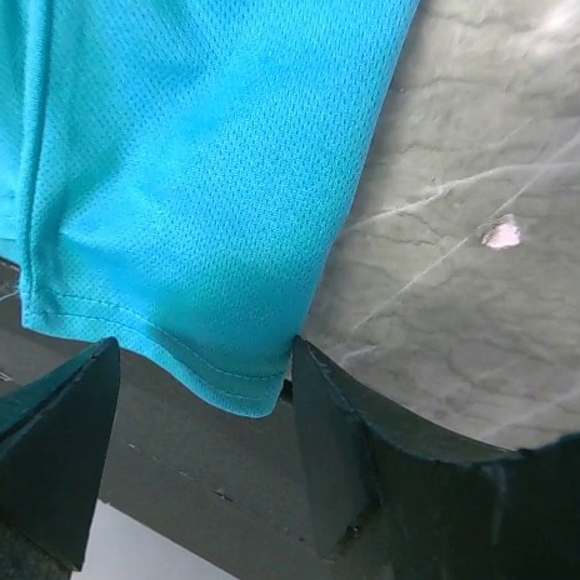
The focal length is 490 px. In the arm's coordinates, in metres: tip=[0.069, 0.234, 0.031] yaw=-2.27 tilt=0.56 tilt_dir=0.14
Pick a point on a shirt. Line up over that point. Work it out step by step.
Shirt: pixel (186, 156)
Spot straight below the gripper: (207, 347)
Gap right in the image ≈ -0.006 m
Gap up in the image ≈ 0.057 m
Image right, in the arm's axes = (cos(yaw), sin(yaw)) = (cos(-2.27), sin(-2.27)) = (-0.644, -0.765)
Image up, in the arm's axes = (-sin(yaw), cos(yaw)) = (0.765, -0.644)
Move = gap right × image right + gap up × image up = -0.006 × (-0.644, -0.765) + 0.057 × (0.765, -0.644) = (0.047, -0.032) m
New position = tip + move = (0.069, 0.234) + (0.047, -0.032) = (0.116, 0.202) m
Length of the move = √(0.047² + (-0.032)²) = 0.057 m
Lined up already (within 0.02 m)? 0.057 ≥ 0.02, so no
